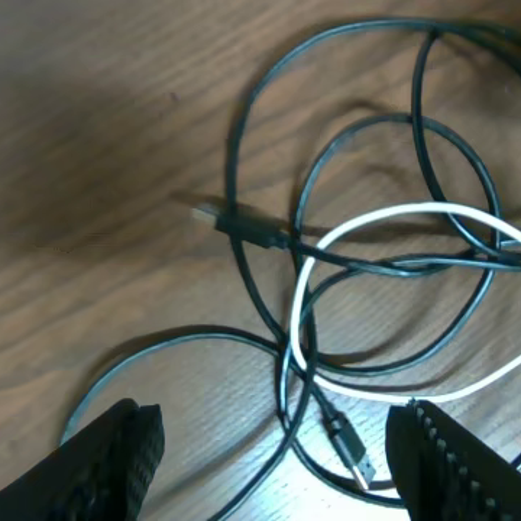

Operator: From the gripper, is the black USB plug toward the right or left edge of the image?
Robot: right
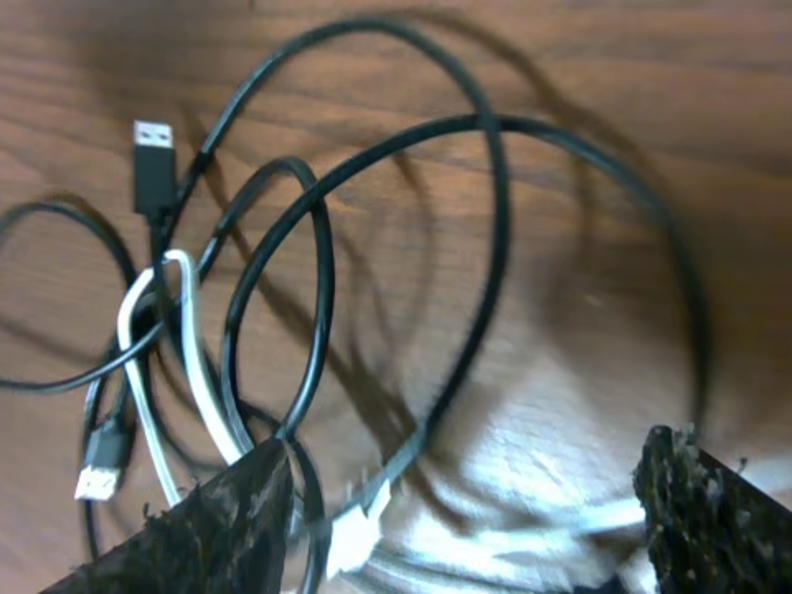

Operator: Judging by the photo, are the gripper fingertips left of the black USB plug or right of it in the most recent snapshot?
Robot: right
